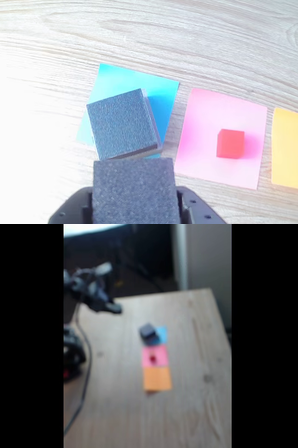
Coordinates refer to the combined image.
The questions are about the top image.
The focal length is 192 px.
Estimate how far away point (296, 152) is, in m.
0.30
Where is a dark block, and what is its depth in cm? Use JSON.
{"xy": [132, 192], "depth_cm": 11.0}
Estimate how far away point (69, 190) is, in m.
0.30
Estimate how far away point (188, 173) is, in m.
0.30
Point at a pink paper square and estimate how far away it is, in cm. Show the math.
Location: (210, 159)
Edge pixels: (214, 181), (232, 97)
Size in pixels = √((232 − 214)² + (181 − 97)²) = 86 px
Physical size ≈ 14.2 cm
Distance = focal length × physical size ÷ size in pixels = 192 × 14.2 ÷ 86 = 31.7 cm
